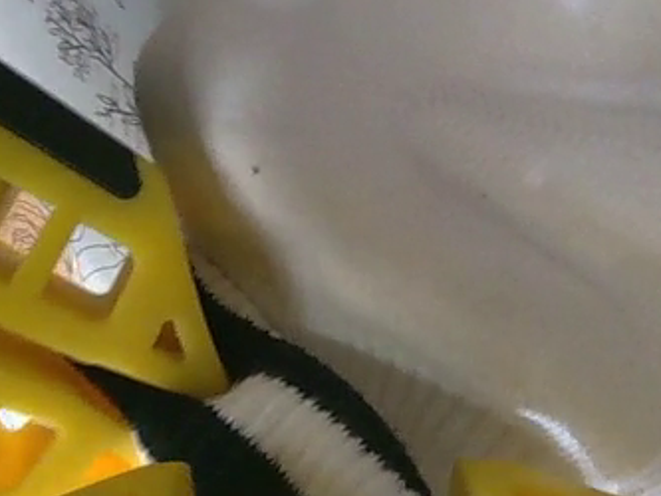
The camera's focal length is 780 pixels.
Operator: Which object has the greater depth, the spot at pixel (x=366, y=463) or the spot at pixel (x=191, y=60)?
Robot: the spot at pixel (x=191, y=60)
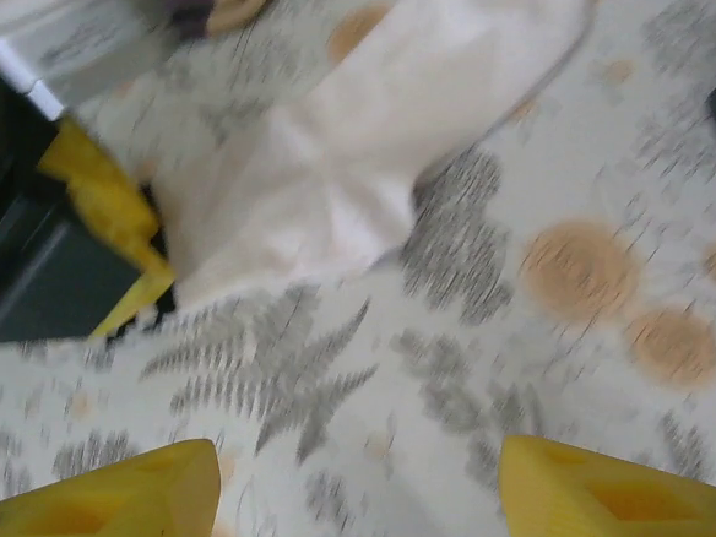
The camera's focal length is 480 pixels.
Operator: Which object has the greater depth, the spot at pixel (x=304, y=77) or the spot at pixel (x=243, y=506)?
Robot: the spot at pixel (x=304, y=77)
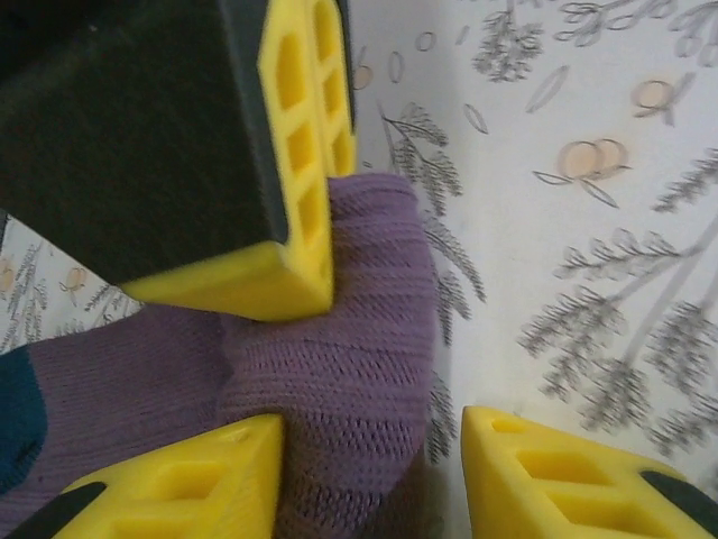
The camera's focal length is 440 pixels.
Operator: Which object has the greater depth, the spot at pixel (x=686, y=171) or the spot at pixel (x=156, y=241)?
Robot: the spot at pixel (x=686, y=171)
